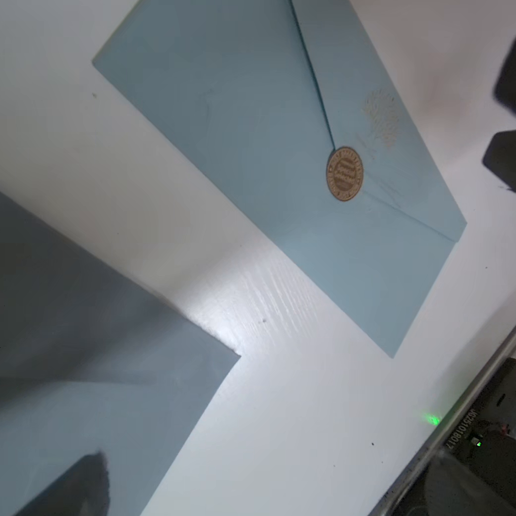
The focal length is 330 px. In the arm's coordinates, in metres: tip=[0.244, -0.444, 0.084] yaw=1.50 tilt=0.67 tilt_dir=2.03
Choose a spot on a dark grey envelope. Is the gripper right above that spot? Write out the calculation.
Dark grey envelope: at (63, 368)
Going straight down, the gripper lands at: (186, 385)
Gap right in the picture ≈ -0.045 m
Gap up in the picture ≈ 0.017 m
Picture right, in the arm's axes = (cos(yaw), sin(yaw)) = (cos(1.50), sin(1.50)) = (0.071, 0.997)
Picture up, in the arm's axes = (-sin(yaw), cos(yaw)) = (-0.997, 0.071)
Move = gap right × picture right + gap up × picture up = -0.045 × (0.071, 0.997) + 0.017 × (-0.997, 0.071) = (-0.020, -0.044) m
Target = tip + move = (0.244, -0.444) + (-0.020, -0.044) = (0.224, -0.488) m
Distance to move = √((-0.020)² + (-0.044)²) = 0.048 m
Lined up (within 0.02 m)? 0.048 ≥ 0.02, so no
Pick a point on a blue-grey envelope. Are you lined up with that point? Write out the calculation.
Blue-grey envelope: at (251, 72)
Going straight down, the gripper lands at: (186, 385)
Gap right in the picture ≈ 0.032 m
Gap up in the picture ≈ 0.127 m
Picture right, in the arm's axes = (cos(yaw), sin(yaw)) = (cos(1.50), sin(1.50)) = (0.071, 0.997)
Picture up, in the arm's axes = (-sin(yaw), cos(yaw)) = (-0.997, 0.071)
Move = gap right × picture right + gap up × picture up = 0.032 × (0.071, 0.997) + 0.127 × (-0.997, 0.071) = (-0.124, 0.041) m
Target = tip + move = (0.244, -0.444) + (-0.124, 0.041) = (0.120, -0.403) m
Distance to move = √((-0.124)² + 0.041²) = 0.131 m
Lined up (within 0.02 m)? 0.131 ≥ 0.02, so no
